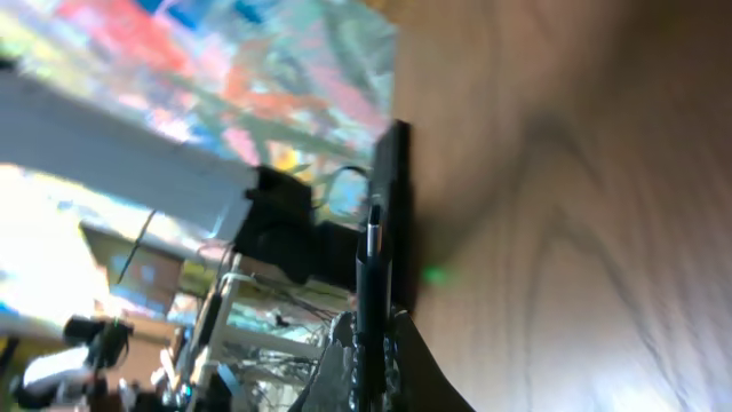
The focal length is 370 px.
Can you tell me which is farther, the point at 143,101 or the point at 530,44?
the point at 143,101

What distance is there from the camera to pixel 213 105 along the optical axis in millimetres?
1020

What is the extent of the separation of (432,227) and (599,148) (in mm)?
163

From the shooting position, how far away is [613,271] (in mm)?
192

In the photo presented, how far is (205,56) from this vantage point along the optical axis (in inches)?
35.09

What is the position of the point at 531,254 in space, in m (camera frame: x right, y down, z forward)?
(0.111, 0.033, 0.243)

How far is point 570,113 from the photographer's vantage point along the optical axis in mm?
254

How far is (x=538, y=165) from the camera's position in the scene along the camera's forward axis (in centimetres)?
26.4

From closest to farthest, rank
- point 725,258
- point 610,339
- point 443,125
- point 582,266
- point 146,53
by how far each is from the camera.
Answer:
point 725,258, point 610,339, point 582,266, point 443,125, point 146,53

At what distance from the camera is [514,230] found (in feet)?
0.863

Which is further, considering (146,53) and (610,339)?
(146,53)

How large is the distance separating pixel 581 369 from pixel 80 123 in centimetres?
35.4

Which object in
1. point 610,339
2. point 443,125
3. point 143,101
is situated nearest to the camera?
point 610,339

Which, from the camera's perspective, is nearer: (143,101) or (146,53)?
(146,53)

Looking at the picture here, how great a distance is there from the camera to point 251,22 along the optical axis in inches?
31.71

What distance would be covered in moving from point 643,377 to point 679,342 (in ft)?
0.072

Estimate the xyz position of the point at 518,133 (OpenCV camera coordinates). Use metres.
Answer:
(0.124, -0.057, 0.295)

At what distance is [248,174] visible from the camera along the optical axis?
32.4cm

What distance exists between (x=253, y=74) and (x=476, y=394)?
88.5cm

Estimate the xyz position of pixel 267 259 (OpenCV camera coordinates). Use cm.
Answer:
(-8.1, 4.7, 31.6)

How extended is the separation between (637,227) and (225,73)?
3.104 feet

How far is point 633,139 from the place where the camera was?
20.8 centimetres

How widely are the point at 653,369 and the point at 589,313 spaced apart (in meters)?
0.037
